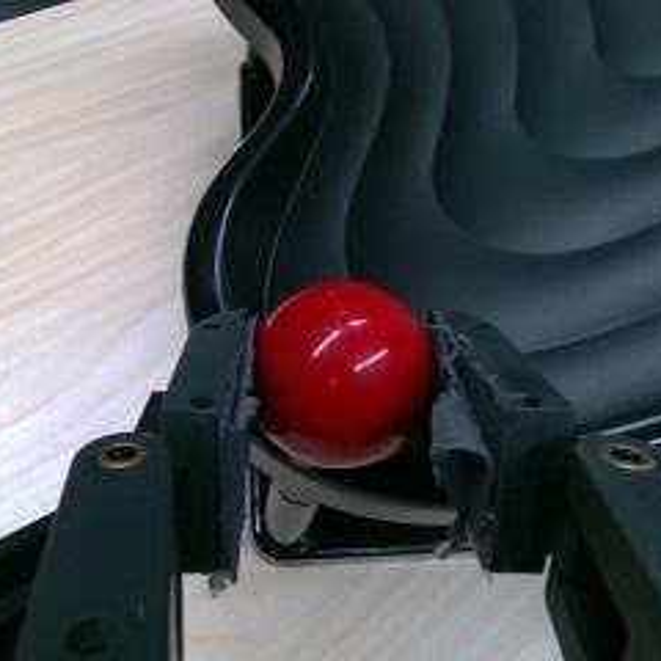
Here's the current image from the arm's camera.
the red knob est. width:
28 millimetres
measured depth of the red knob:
90 millimetres
